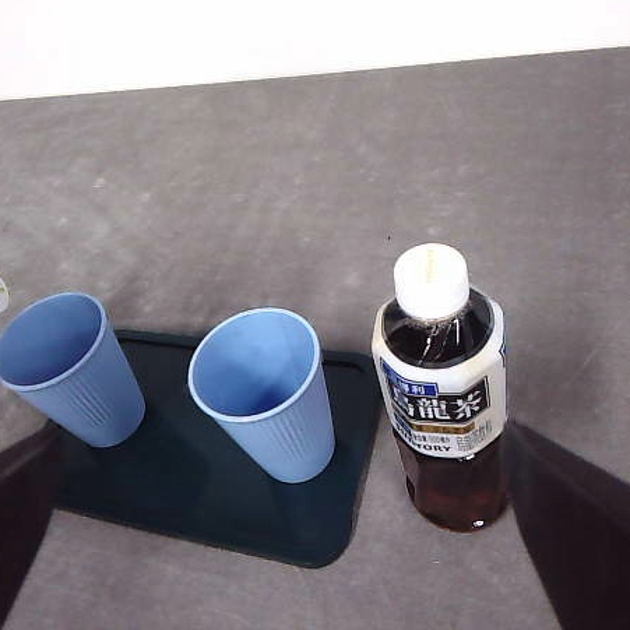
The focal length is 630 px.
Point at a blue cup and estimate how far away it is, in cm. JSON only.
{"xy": [57, 356], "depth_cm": 47.4}
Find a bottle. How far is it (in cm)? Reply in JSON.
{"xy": [440, 361], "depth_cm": 27.3}
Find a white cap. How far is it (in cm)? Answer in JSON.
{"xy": [430, 270], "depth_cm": 26.4}
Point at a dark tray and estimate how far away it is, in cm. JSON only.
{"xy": [176, 479], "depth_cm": 45.4}
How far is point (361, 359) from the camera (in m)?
0.481
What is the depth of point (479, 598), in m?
0.363
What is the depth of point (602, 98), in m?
0.619
